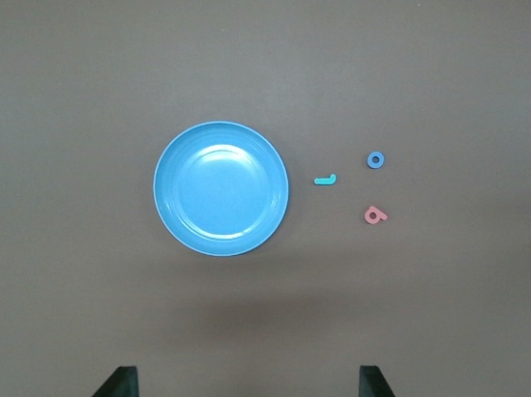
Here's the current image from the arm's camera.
> L/R offset to the blue plate near (221, 201) from the tips? Use centimetres.
left 6.9 cm
> Is the blue plate near (221, 201) beyond where the jaws end up after a 25 cm advance along their pointing direction? Return a boolean.
true
